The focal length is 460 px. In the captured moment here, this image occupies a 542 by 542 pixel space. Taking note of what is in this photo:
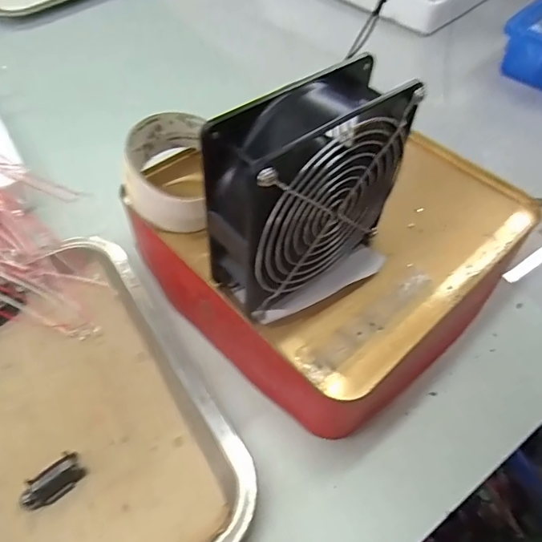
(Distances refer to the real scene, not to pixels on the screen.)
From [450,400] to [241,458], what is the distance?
154 millimetres

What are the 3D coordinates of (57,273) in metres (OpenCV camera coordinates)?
(-0.165, 0.002, 0.354)

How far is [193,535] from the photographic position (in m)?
0.260

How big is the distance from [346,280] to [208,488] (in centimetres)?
15.6

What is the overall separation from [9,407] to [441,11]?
0.684 meters

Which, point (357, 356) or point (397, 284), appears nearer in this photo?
point (357, 356)

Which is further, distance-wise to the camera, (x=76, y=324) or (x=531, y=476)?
(x=531, y=476)

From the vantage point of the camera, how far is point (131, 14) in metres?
0.647

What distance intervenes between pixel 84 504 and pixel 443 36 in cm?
68.5

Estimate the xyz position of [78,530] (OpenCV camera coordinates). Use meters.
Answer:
(-0.110, 0.148, 0.263)

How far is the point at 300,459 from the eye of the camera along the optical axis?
290 mm

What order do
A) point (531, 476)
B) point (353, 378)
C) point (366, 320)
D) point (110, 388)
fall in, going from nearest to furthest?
point (353, 378) < point (366, 320) < point (110, 388) < point (531, 476)

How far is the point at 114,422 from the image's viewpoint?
30.3cm

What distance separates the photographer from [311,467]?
289 mm

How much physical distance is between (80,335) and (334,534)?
21.8 centimetres

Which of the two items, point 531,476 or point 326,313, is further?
point 531,476

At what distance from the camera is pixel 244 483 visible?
0.873 ft

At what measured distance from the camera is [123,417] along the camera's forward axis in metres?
0.305

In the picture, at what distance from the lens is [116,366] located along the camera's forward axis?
1.077 feet

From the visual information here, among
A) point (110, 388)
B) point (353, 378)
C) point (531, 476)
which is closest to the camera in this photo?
point (353, 378)

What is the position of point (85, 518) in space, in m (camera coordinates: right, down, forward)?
(-0.108, 0.144, 0.266)

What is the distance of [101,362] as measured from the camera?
0.329m

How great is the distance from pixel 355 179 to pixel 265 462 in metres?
0.180
